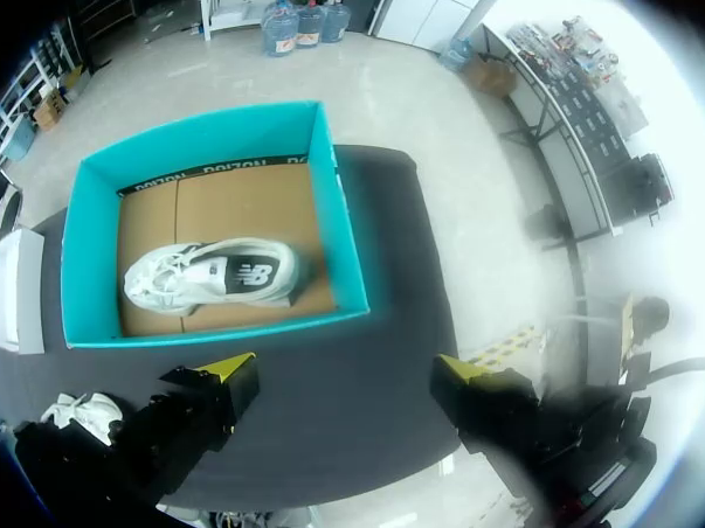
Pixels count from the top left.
A straight line from the surface at (522, 242) to the surface at (290, 233) would be 1.87 m long.
Of the surface at (290, 233) and the surface at (522, 242), the more remote from the camera is the surface at (522, 242).
The surface at (458, 182) sits 1.52 m from the camera.
The straight-line distance between the surface at (458, 182) and the surface at (559, 222) is 0.99 m.
Looking through the camera, the surface at (343, 71) is about 1.50 m away.
In camera coordinates, the surface at (559, 222) has a depth of 1.48 m.
The distance from the camera to the surface at (443, 324) is 0.43 m.
